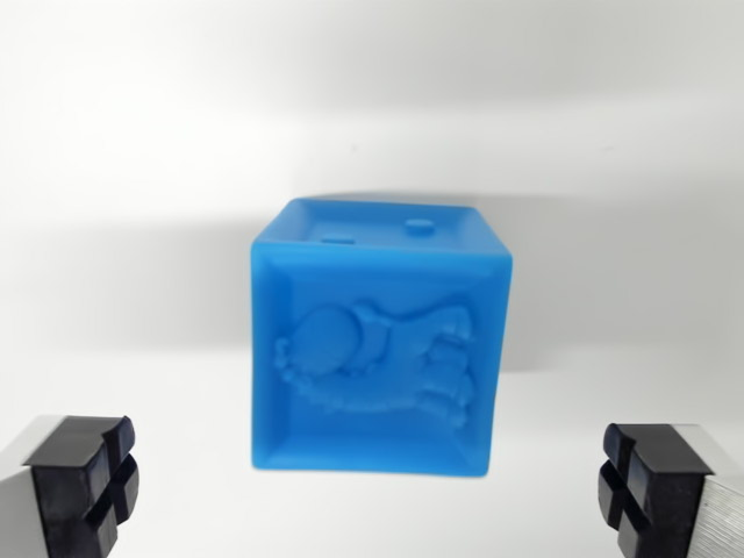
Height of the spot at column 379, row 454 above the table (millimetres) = 52
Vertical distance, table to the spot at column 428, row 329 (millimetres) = 50
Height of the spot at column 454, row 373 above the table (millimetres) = 51
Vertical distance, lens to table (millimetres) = 168
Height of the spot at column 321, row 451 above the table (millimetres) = 52
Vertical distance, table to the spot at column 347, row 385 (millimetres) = 50
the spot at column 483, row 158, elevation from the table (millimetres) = 0
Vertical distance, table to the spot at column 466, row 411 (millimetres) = 51
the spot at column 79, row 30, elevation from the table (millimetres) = 0
